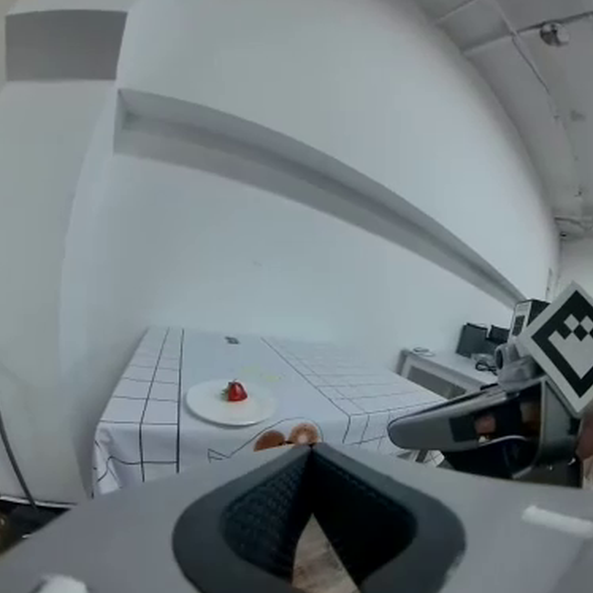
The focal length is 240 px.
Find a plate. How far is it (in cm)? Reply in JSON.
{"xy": [206, 403], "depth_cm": 35.5}
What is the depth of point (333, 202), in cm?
83.3
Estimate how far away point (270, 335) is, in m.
0.872
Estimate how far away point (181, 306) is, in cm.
70.0
